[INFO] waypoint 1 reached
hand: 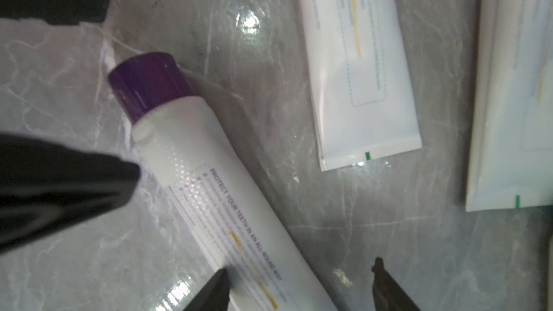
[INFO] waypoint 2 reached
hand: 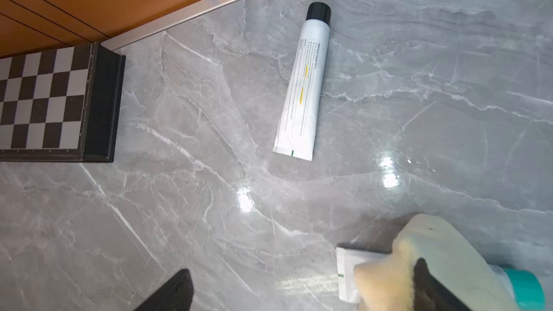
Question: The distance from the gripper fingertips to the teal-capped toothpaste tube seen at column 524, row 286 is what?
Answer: 20.2 centimetres

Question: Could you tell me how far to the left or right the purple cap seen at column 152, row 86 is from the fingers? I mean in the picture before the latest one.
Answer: left: 6.1 centimetres

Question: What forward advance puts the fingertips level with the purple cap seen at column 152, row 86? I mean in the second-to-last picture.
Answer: 3.0 centimetres

